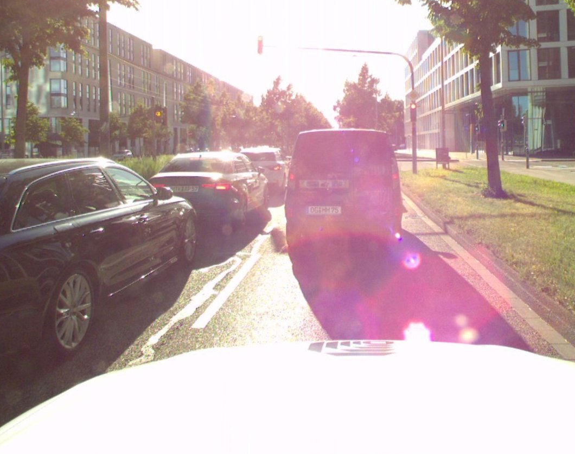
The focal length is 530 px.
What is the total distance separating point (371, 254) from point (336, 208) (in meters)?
0.82

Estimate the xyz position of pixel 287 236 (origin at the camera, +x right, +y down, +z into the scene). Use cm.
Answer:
(5, 12, 847)

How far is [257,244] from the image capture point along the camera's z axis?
8308 millimetres

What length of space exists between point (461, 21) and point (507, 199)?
4495 millimetres

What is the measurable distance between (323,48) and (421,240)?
16.5m

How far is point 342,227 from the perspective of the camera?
298 inches

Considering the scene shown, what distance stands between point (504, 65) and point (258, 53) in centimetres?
3201

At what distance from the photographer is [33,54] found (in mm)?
14626

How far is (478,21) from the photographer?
12477 mm

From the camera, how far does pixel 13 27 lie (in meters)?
12.1

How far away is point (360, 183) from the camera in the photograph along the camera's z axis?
7487mm

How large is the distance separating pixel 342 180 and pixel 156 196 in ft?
8.71

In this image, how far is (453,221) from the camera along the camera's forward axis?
30.7 feet

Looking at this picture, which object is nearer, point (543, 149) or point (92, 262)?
point (92, 262)

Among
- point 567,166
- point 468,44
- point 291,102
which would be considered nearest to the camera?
point 468,44

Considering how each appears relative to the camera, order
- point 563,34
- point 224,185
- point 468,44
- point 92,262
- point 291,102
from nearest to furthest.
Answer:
point 92,262
point 224,185
point 468,44
point 563,34
point 291,102

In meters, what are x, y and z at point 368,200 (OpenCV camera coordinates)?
(1.21, -0.38, 7.53)

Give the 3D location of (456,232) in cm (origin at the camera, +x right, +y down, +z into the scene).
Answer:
(277, 9, 834)

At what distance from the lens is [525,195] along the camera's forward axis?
1363 centimetres

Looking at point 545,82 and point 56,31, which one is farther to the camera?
point 545,82

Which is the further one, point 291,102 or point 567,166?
point 291,102

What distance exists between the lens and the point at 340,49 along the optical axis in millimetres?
22586

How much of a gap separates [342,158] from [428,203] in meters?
5.25
